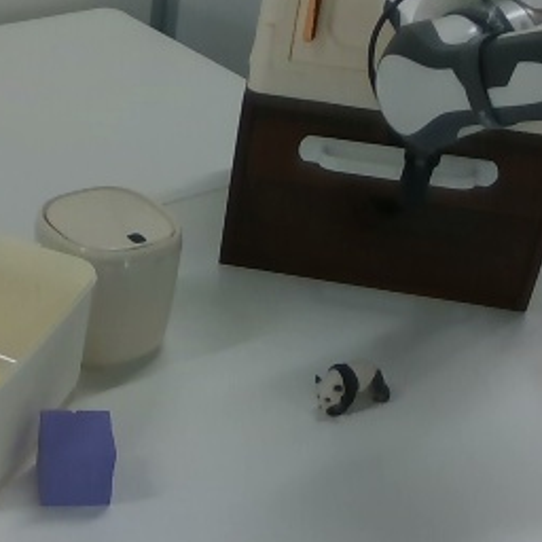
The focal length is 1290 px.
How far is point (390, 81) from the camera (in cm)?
101.3
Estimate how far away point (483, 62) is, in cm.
91.6
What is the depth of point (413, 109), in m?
1.000
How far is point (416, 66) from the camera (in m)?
0.986
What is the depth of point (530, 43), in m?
0.872
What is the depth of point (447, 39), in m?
0.983
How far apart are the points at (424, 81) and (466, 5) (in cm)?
12.1
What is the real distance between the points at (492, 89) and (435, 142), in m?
0.105
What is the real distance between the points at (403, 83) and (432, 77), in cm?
3.2
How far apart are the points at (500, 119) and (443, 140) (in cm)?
9.6
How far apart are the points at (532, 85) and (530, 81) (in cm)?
0.3
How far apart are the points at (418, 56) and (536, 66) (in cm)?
13.3
